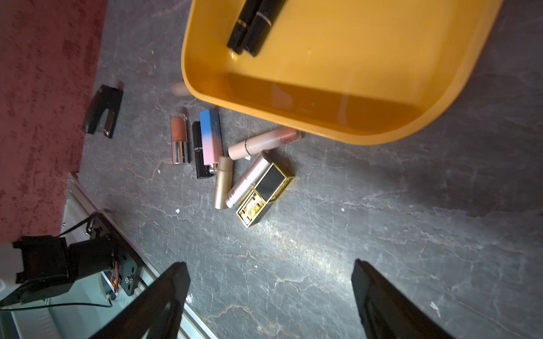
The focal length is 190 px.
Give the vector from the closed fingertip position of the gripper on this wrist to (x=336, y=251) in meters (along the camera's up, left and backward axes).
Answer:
(-0.030, -0.069, -0.097)

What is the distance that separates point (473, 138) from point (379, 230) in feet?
0.321

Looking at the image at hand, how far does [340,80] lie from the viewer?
0.628 feet

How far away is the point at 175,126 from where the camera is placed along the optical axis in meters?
0.292

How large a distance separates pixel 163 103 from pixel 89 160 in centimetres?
32.0

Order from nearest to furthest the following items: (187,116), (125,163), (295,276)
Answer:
(295,276) → (187,116) → (125,163)

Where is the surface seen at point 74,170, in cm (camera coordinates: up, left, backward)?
(-1.2, 56.2, -55.3)

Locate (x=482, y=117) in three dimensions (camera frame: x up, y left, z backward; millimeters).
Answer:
(34, -164, -144)

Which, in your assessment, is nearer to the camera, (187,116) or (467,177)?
(467,177)

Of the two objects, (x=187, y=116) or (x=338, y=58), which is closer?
(x=338, y=58)

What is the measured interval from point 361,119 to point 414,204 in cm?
8.3

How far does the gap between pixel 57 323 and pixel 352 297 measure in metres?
0.823

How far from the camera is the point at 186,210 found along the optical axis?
0.303 m

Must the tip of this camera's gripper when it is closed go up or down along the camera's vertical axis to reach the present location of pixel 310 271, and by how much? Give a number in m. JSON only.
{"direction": "down", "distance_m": 0.056}

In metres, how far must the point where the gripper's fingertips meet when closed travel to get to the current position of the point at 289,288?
0.147

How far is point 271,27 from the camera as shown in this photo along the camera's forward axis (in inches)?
9.05

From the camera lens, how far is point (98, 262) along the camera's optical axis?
0.357 metres

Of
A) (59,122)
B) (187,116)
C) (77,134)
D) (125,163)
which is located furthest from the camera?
(77,134)

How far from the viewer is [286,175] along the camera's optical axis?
202mm

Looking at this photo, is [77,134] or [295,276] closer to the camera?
[295,276]

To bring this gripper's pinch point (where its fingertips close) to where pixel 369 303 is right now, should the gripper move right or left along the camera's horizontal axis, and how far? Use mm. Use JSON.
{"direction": "right", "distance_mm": 44}

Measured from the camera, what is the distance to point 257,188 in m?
0.215

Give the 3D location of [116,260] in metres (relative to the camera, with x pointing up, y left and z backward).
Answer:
(-0.175, 0.298, -0.375)

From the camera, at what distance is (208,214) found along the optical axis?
279mm

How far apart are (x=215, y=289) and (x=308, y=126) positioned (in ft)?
0.825

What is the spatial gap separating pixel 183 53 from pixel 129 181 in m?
0.296

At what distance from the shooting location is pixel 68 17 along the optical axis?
1.498ft
